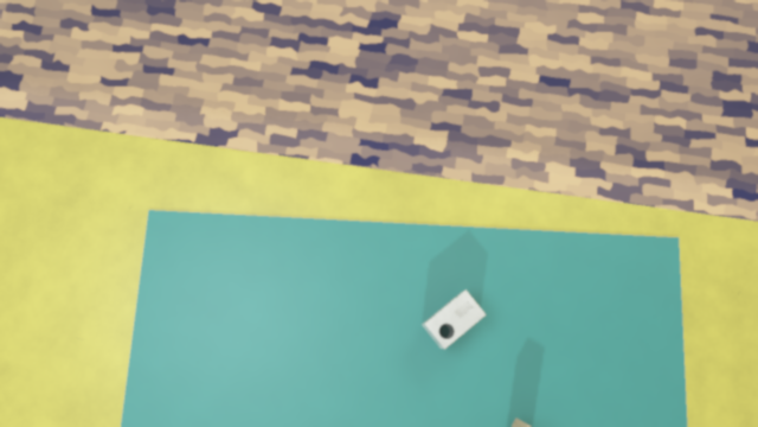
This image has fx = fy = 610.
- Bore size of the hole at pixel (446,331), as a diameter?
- 1.8cm
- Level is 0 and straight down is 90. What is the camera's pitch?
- 79 degrees
